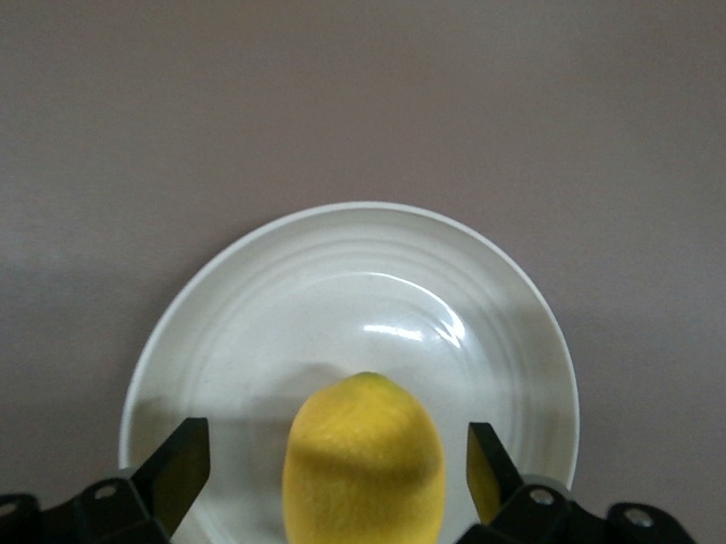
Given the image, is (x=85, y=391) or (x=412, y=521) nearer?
(x=412, y=521)

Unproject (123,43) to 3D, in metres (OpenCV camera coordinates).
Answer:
(-0.106, -0.101, 0.189)

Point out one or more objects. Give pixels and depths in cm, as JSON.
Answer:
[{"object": "plate", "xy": [342, 261], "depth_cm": 19.8}, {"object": "lemon", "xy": [363, 465], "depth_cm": 14.7}]

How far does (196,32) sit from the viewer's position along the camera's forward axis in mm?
196

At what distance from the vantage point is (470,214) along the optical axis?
224 mm

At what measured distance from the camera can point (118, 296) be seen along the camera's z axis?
0.606 ft

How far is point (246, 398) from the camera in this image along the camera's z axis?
0.616 ft

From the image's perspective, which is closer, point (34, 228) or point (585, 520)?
point (585, 520)

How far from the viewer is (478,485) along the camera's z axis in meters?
0.14

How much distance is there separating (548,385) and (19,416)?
22.8 centimetres

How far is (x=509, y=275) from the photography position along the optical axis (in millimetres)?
202

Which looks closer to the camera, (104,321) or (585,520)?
(585,520)

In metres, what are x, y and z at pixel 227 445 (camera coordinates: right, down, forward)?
(-0.058, 0.071, 0.183)

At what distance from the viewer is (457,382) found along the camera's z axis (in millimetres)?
212

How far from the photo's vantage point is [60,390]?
178 millimetres

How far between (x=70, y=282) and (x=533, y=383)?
211mm

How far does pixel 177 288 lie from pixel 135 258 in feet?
0.07

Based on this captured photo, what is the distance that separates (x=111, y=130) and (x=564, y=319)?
0.24m
